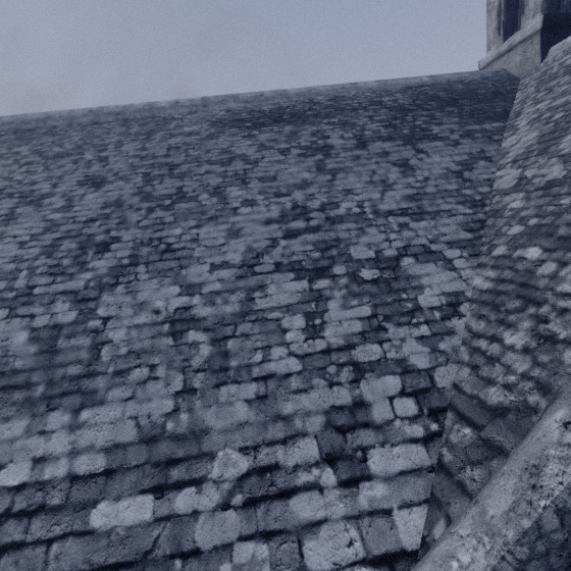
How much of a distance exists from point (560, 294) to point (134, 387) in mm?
4425

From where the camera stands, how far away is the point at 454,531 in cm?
235

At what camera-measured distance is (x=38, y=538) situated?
8.84 feet

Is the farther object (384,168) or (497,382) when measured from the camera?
(384,168)

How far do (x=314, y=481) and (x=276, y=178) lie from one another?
14.9 ft

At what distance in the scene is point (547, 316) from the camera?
3.16 meters

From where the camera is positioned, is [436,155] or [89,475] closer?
[89,475]

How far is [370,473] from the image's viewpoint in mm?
3008

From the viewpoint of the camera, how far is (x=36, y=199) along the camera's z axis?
5.49 metres

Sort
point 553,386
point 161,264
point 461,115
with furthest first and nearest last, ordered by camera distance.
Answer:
point 461,115
point 161,264
point 553,386

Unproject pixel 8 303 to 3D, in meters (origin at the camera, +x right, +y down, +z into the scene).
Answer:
(-3.56, 0.23, 4.12)

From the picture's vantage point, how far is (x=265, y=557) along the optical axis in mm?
2640

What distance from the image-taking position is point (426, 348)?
148 inches

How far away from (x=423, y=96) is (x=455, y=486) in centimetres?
777

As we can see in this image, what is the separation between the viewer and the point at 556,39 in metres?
7.44

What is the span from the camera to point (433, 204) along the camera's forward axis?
5241 mm

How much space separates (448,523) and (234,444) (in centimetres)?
194

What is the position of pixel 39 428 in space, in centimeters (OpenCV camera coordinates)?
(-250, 145, 322)

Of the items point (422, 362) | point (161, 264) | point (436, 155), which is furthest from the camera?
point (436, 155)

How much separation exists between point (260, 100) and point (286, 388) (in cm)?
675

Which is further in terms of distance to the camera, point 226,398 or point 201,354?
point 201,354

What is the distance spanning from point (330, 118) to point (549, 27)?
17.1 ft

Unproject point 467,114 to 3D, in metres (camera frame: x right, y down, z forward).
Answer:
(3.75, -3.52, 6.90)
